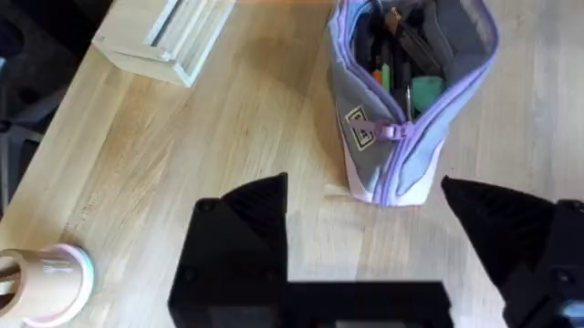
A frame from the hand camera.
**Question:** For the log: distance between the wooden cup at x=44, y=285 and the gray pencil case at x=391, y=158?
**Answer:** 32.3 cm

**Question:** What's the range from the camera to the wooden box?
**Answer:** 38.0 cm

